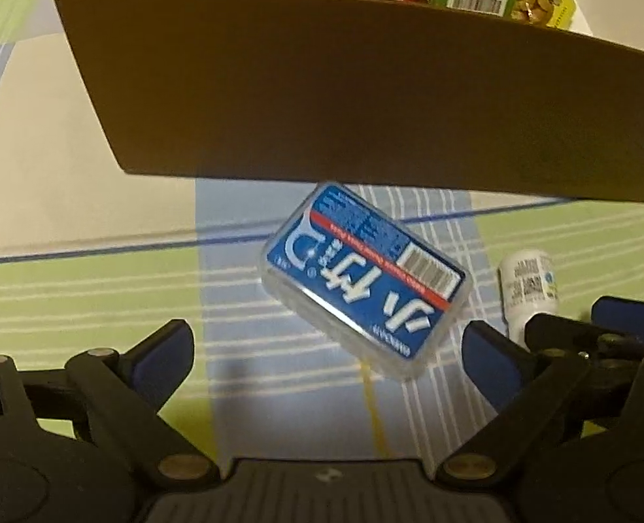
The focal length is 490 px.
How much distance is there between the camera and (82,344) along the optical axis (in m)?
0.21

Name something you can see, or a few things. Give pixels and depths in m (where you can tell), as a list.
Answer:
- blue-labelled clear plastic case (365,276)
- brown box (375,99): 0.190 m

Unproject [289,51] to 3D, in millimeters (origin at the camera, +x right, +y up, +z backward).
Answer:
(-12, 76, -165)

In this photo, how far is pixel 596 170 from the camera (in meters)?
0.24

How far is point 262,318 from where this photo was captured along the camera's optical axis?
224 millimetres

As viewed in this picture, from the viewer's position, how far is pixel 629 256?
0.25m

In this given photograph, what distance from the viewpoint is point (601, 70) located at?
164 mm

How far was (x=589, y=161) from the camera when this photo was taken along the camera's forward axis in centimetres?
22.7

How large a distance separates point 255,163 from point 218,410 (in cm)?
11.9

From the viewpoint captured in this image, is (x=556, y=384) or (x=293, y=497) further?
(x=556, y=384)

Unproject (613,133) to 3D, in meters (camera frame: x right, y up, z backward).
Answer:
(0.144, 0.060, -0.203)

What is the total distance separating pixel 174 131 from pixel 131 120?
0.81 inches

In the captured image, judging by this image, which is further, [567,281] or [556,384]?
[567,281]

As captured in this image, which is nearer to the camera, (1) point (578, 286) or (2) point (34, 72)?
(1) point (578, 286)

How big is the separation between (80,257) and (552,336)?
22.2cm

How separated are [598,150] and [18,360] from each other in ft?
1.01

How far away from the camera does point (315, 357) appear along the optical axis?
219mm

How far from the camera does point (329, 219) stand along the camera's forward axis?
212mm
